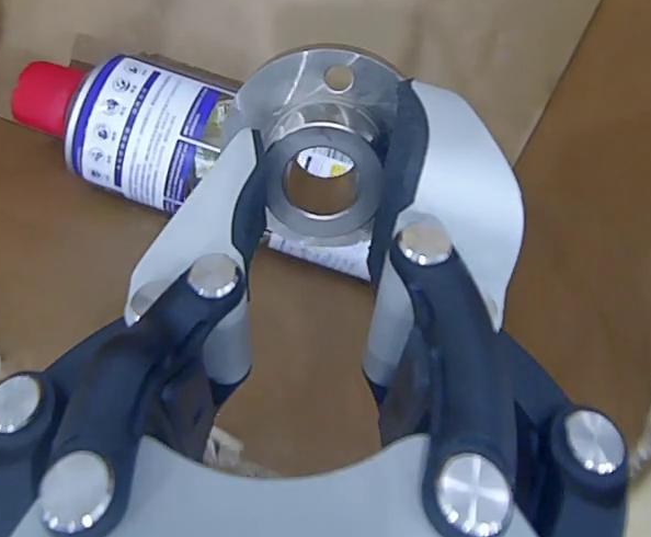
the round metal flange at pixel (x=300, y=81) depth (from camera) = 118 mm
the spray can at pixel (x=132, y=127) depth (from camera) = 206 mm
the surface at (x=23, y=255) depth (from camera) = 199 mm
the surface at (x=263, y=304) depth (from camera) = 227 mm
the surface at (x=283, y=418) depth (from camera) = 187 mm
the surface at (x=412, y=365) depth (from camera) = 87 mm
